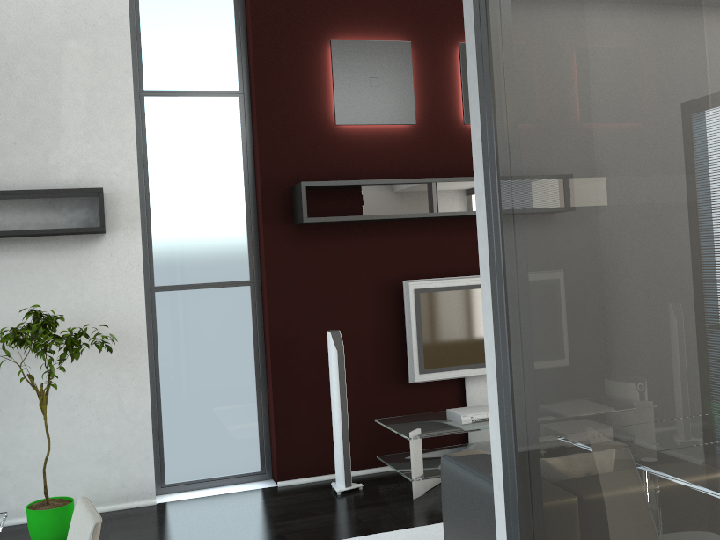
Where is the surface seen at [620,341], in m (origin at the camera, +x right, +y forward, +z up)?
(0.44, 1.34, -0.12)

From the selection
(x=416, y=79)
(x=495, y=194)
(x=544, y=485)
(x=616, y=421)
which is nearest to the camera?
(x=616, y=421)

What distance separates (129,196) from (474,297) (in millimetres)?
2777

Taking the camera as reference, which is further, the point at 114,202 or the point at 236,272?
the point at 236,272

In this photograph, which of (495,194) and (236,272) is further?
(236,272)

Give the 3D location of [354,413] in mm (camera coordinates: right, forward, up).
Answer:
(-46, 6167, -1129)

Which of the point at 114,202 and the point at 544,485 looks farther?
the point at 114,202

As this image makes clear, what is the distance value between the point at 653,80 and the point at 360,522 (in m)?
4.31

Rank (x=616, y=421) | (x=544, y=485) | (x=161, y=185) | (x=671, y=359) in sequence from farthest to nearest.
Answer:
1. (x=161, y=185)
2. (x=544, y=485)
3. (x=616, y=421)
4. (x=671, y=359)

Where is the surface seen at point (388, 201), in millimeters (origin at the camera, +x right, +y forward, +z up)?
(218, 5953, 522)

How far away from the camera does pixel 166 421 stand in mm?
5941

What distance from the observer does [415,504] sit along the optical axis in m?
5.35

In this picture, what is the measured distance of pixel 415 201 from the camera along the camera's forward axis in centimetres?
602

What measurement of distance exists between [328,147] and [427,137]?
2.77 ft

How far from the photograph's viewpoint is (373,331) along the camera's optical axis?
6.22 m

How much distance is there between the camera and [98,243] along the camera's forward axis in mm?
5590

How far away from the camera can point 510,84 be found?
5.36 feet

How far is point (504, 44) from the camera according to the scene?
1.65 m

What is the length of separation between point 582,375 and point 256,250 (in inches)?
191

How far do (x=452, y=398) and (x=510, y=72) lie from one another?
503 centimetres

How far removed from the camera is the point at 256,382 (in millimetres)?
6150

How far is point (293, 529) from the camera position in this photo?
4981 millimetres

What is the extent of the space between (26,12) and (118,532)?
364 centimetres
